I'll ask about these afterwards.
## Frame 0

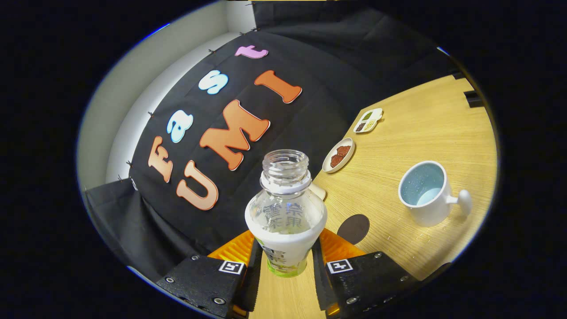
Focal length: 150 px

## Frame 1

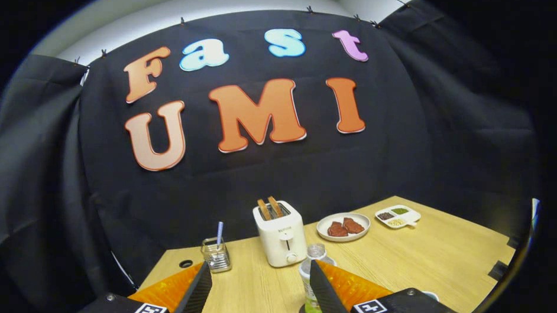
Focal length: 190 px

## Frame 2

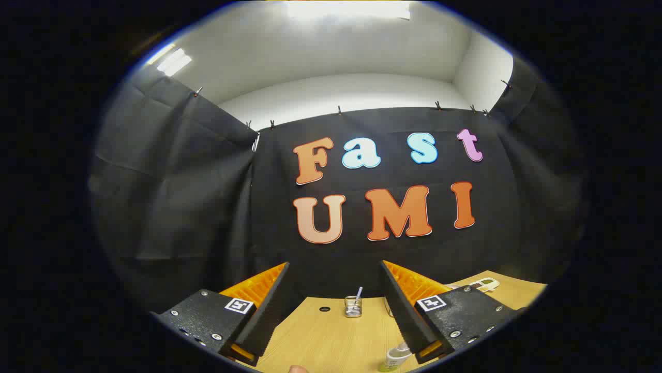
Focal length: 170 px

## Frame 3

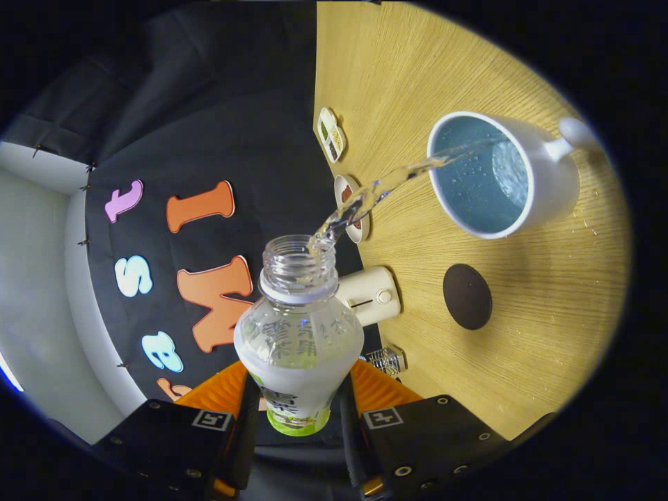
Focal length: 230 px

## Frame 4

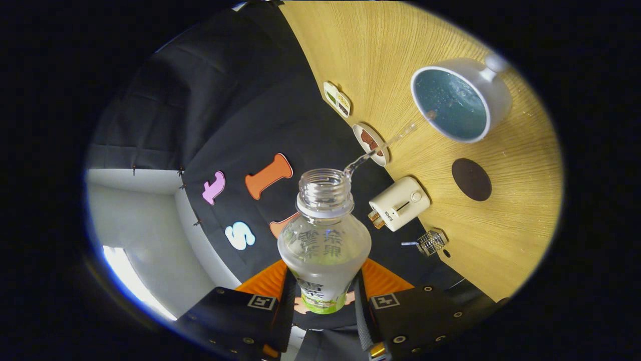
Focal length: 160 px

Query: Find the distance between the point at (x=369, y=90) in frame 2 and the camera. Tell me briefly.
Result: It's roughly 1397 mm from the lens.
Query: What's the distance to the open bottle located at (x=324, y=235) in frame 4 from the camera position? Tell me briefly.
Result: About 92 mm.
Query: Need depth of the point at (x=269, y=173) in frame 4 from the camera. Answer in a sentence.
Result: The camera is 857 mm from the point at (x=269, y=173) in frame 4.
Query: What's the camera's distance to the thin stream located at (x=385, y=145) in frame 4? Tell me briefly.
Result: 452 mm or so.
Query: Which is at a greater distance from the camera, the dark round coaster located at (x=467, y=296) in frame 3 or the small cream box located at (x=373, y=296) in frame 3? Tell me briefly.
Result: It would be the small cream box.
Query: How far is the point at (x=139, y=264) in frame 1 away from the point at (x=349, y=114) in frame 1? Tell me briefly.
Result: Around 1266 mm, point to point.
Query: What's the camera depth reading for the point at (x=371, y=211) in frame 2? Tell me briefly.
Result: Depth: 845 mm.
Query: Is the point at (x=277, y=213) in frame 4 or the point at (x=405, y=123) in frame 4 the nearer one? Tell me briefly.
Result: The point at (x=405, y=123) in frame 4, I think.
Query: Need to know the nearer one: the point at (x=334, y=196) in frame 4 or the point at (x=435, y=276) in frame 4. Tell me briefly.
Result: The point at (x=334, y=196) in frame 4.
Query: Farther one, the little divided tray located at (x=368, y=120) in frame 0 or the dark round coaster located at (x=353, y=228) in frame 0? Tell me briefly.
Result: The little divided tray is the farther one.
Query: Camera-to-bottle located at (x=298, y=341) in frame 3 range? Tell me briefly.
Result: Maybe 86 mm.
